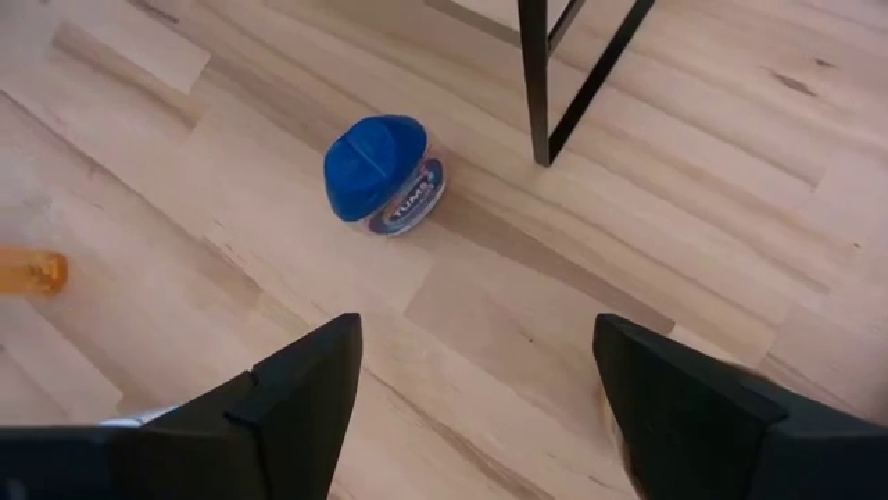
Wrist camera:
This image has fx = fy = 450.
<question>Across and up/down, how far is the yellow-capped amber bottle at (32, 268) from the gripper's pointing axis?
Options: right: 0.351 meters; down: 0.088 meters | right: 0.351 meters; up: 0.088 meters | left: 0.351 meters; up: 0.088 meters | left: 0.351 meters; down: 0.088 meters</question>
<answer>left: 0.351 meters; down: 0.088 meters</answer>
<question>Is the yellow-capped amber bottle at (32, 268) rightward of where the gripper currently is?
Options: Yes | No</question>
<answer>No</answer>
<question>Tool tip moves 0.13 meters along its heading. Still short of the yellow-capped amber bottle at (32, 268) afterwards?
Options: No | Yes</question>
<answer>Yes</answer>
